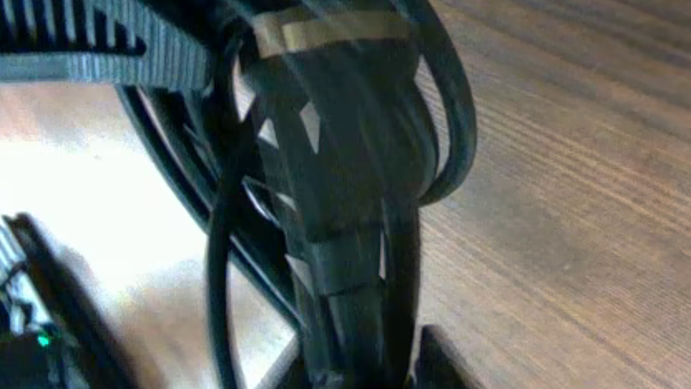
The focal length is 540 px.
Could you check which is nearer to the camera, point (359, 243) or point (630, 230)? point (359, 243)
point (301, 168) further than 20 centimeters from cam no
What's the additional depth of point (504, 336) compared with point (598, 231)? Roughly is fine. 3 centimeters
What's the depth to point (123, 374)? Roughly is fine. 44 centimeters
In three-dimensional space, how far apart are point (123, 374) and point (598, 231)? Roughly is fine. 39 centimeters
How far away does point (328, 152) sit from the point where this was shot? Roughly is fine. 9 centimeters
